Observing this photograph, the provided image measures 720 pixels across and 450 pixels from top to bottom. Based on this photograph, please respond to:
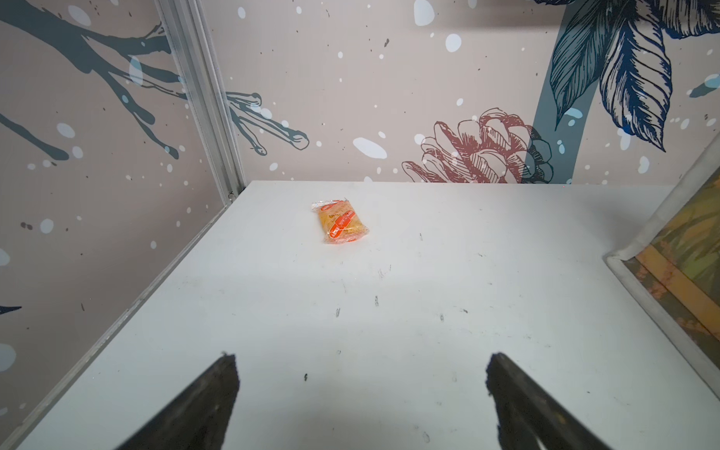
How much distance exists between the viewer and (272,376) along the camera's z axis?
0.686ft

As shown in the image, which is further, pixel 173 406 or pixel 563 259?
pixel 563 259

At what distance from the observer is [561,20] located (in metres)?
0.376

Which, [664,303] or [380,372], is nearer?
[380,372]

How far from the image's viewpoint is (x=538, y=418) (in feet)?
0.227

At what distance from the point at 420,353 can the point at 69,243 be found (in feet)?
1.150

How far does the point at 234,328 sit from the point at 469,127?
44.6 cm

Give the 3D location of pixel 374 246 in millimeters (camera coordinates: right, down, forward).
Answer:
(19, 25, 332)

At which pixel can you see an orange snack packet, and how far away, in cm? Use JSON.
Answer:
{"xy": [339, 223], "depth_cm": 33.9}

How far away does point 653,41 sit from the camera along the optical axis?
381mm

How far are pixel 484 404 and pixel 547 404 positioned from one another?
0.149 metres

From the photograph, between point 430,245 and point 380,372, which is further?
point 430,245

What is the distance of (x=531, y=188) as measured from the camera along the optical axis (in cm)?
44.0

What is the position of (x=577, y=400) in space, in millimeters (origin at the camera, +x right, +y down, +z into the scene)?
(156, 118, 191)

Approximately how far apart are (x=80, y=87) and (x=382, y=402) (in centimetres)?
40.5

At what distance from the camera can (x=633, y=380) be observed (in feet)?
0.659

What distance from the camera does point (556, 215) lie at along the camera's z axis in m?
0.374

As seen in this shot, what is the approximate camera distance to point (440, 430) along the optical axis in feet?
0.587
